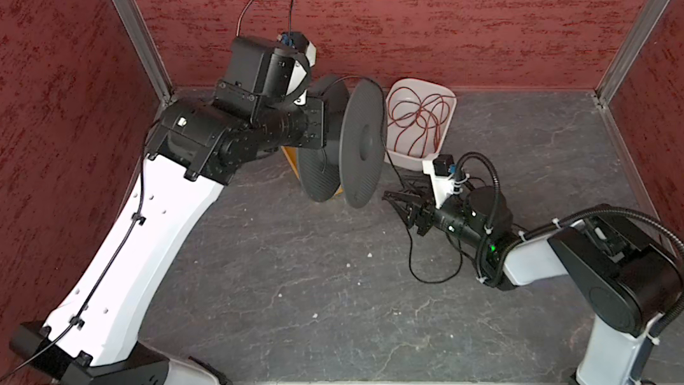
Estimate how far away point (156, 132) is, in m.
0.437
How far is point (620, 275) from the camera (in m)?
0.511
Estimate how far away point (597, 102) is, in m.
1.249
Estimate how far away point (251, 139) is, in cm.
46.2
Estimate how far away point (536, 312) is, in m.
0.876
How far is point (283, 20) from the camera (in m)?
1.098
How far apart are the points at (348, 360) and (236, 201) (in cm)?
41.8
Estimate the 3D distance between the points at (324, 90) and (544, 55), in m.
0.743
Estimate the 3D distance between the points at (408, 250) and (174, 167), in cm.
62.8
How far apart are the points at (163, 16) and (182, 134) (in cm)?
79.4
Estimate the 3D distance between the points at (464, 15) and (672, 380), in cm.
81.9
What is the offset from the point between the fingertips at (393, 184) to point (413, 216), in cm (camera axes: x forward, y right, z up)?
-6.8, 3.2, -4.9
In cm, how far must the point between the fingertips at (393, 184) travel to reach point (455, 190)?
13.1
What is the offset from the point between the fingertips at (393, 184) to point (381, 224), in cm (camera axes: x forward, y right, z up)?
10.6, -2.0, -9.8
